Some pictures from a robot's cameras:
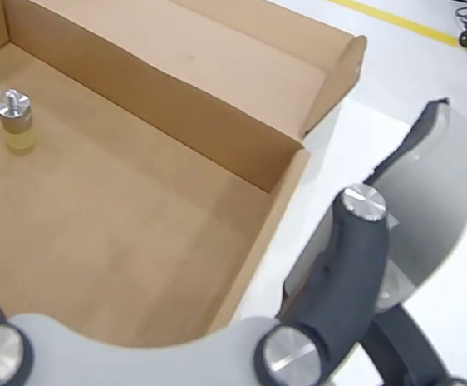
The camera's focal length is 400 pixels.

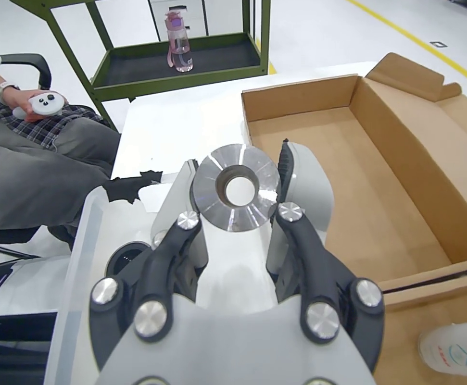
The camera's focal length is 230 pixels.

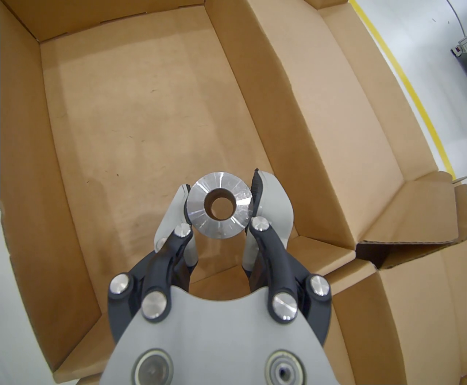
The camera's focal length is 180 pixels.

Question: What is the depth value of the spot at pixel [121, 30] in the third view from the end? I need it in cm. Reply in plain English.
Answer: Somewhere near 34.2 cm.

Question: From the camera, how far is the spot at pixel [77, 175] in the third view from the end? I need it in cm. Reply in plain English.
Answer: The spot at pixel [77, 175] in the third view from the end sits about 32.3 cm away.

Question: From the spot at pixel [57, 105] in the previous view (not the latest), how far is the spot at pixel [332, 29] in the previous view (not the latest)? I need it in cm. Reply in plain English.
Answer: Roughly 228.4 cm in a straight line.

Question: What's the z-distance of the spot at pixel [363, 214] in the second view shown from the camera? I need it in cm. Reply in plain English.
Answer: Around 30.3 cm.

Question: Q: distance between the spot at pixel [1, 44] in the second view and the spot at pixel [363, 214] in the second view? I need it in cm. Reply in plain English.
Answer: 370.3 cm

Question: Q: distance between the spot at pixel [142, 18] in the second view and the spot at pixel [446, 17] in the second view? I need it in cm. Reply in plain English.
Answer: 336.1 cm

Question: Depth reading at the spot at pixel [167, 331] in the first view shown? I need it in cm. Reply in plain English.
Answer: About 28.5 cm from the camera.

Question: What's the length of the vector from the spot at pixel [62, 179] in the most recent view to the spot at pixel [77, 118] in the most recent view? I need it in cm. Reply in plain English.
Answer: The distance is about 6.4 cm.

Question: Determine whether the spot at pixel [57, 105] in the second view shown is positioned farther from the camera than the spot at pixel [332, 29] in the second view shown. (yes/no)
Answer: no

